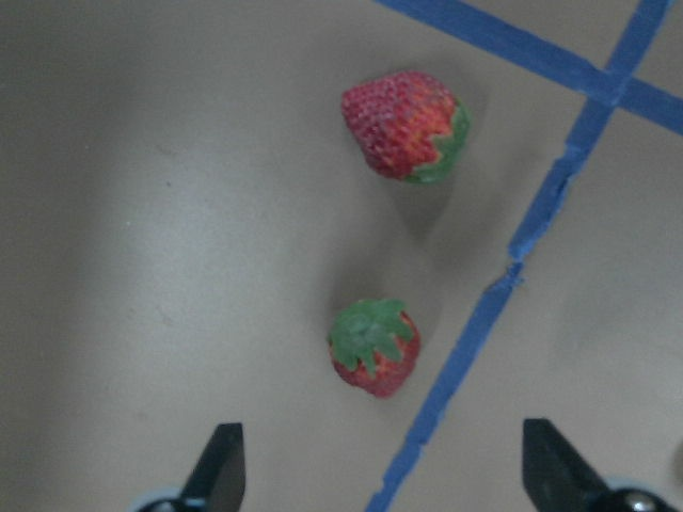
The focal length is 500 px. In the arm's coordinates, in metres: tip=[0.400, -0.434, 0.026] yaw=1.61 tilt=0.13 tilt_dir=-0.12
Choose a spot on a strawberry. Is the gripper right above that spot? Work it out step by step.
Strawberry: pixel (374, 336)
Going straight down, the gripper lands at: (376, 386)
Offset right in the picture ~ -0.001 m
Offset up in the picture ~ 0.031 m
Picture right, in the arm's axes = (cos(yaw), sin(yaw)) = (cos(1.61), sin(1.61)) = (-0.039, 0.999)
Picture up, in the arm's axes = (-sin(yaw), cos(yaw)) = (-0.999, -0.039)
Move = offset right * picture right + offset up * picture up = -0.001 * (-0.039, 0.999) + 0.031 * (-0.999, -0.039) = (-0.031, -0.002) m
Goal = tip + move = (0.400, -0.434) + (-0.031, -0.002) = (0.369, -0.436) m
Distance to move = sqrt((-0.031)**2 + (-0.002)**2) = 0.031 m
Lined up (within 0.02 m)? 0.031 >= 0.02, so no
